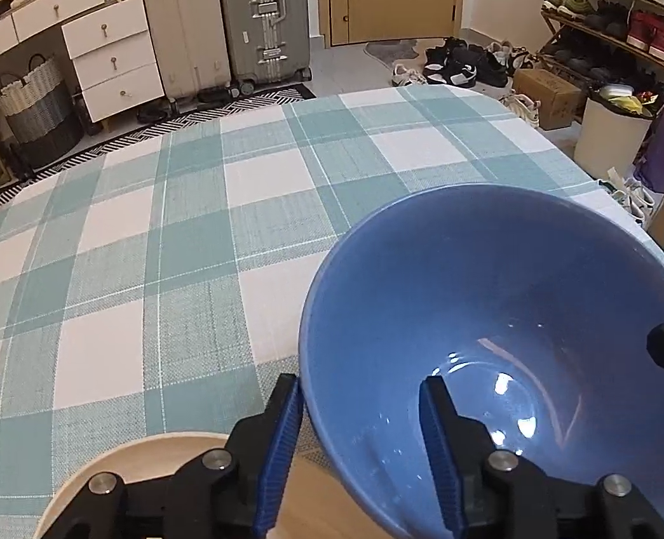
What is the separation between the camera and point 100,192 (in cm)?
39.3

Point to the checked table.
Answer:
(149,267)

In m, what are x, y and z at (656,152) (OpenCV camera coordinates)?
(1.263, -0.484, 1.084)

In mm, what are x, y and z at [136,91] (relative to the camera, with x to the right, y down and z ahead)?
(-910, -821, 1499)

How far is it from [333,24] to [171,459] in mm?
2577

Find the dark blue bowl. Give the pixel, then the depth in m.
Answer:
[505, 331], 0.205 m

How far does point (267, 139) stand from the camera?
43.2cm

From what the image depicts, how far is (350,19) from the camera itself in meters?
2.142

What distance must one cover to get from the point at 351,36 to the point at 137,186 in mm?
2362

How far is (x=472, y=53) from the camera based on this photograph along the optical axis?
1716mm

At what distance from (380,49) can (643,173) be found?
174.6cm

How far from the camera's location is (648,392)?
0.142 m

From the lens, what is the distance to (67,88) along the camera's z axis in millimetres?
1483

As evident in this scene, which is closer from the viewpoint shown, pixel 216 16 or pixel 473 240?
pixel 473 240

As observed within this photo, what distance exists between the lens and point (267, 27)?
1490mm

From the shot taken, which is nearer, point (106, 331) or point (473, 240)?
point (473, 240)

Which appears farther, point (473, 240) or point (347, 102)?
point (347, 102)

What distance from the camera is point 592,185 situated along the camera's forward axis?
363 millimetres

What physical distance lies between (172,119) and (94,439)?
5.701ft
